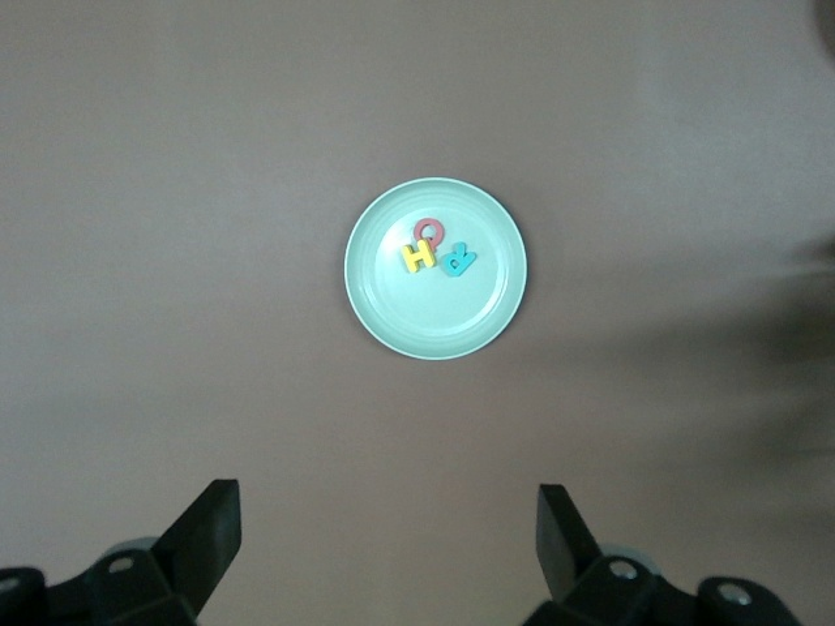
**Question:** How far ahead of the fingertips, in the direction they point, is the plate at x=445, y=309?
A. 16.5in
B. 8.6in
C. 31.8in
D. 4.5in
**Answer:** A

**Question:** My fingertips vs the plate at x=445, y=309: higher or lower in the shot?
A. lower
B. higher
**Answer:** A

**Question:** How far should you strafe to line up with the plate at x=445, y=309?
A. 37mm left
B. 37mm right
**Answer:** B

